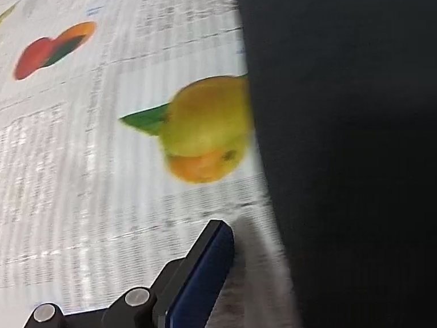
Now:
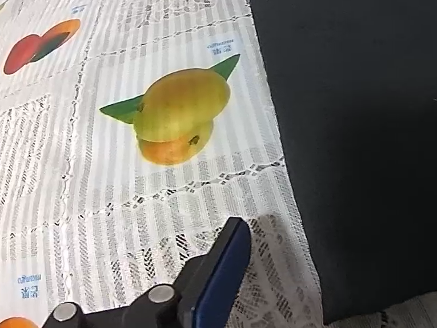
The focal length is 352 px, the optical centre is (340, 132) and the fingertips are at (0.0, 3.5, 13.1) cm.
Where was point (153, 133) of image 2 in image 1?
[182, 146]
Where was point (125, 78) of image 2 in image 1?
[147, 85]
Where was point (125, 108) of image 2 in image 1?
[149, 118]
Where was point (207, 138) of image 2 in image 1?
[243, 154]
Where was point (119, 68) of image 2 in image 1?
[140, 74]
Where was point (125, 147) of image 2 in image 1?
[150, 162]
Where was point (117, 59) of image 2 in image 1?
[138, 64]
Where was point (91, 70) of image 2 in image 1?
[109, 76]
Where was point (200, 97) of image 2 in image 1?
[232, 107]
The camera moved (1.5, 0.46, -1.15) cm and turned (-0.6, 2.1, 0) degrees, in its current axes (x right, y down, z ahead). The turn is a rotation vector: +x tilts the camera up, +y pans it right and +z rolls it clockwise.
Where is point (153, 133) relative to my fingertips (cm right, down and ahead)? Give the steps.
Match in image 1: (182, 146)
Lens distortion: too large to triangulate
Depth ≈ 15.1 cm
Right of the camera ≈ -8.9 cm
Down from the camera ≈ 0.0 cm
Offset = (right, down, depth) - fingertips = (-8.9, 0.0, 15.1) - (0.0, 3.5, 13.1) = (-8.9, -3.5, 2.0) cm
Between the fingers? no
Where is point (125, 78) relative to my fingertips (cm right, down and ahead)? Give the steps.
Match in image 1: (147, 85)
Lens distortion: too large to triangulate
Depth ≈ 17.4 cm
Right of the camera ≈ -12.4 cm
Down from the camera ≈ -3.1 cm
Offset = (right, down, depth) - fingertips = (-12.4, -3.1, 17.4) - (0.0, 3.5, 13.1) = (-12.4, -6.6, 4.3) cm
Between the fingers? no
